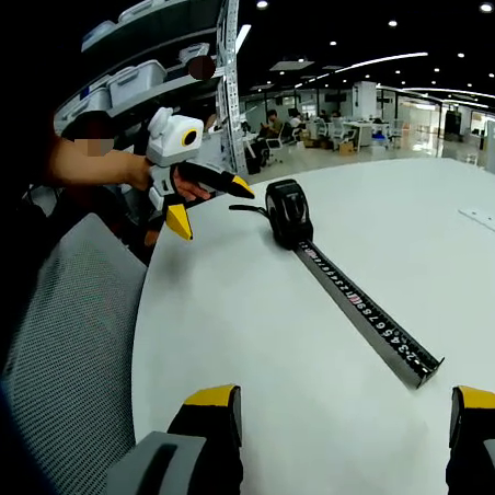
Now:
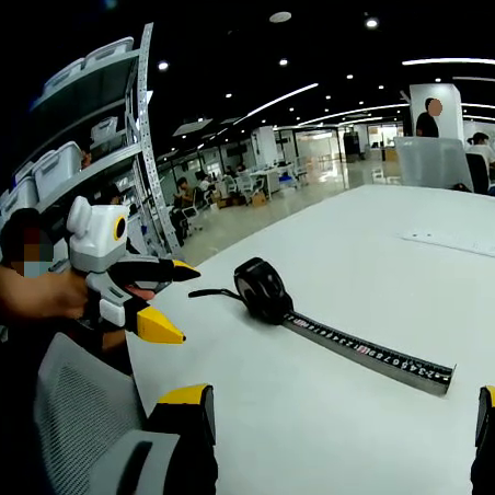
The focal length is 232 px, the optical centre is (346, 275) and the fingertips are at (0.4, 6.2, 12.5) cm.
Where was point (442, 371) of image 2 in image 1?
[425, 359]
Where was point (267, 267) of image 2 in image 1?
[295, 188]
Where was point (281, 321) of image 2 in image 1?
[295, 247]
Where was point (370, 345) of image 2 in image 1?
[364, 297]
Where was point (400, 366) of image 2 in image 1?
[382, 332]
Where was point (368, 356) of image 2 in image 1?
[355, 308]
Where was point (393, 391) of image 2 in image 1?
[367, 359]
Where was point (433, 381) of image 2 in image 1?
[409, 366]
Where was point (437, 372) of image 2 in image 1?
[419, 358]
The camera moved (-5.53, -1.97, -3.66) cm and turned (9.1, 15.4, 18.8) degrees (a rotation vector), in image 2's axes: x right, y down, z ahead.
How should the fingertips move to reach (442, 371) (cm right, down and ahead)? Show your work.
In image 1: (425, 359)
Lens distortion: too large to triangulate
Depth: about 20.4 cm
Right of the camera: about 9.5 cm
Down from the camera: about 9.7 cm
Offset = (right, down, depth) - fingertips = (9.5, 9.7, 20.4) - (0.4, 6.2, 12.5) = (9.1, 3.5, 7.9) cm
Between the fingers? no
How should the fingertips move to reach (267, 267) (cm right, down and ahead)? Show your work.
In image 1: (295, 188)
Lens distortion: small
With the camera's turn undone = (295, 188) rotated by (-9.1, -15.4, -18.8) degrees = (206, 253)
Disparity in x = 206 - 267 = -61 px
Pixels from centre = 206 - 346 = -140 px
Depth = (focal length * move right - pixels from centre * move ahead) / disparity = (232 * (-5.53) - (-140) * (-3.66)) / (-61) = (-1282.96 - 512.4) / (-61) = -1795.36 / (-61) = 29.4 cm
Right of the camera: about -10.4 cm
Down from the camera: about -1.0 cm
Offset = (right, down, depth) - fingertips = (-10.4, -1.0, 29.4) - (0.4, 6.2, 12.5) = (-10.8, -7.2, 16.9) cm
Between the fingers? no
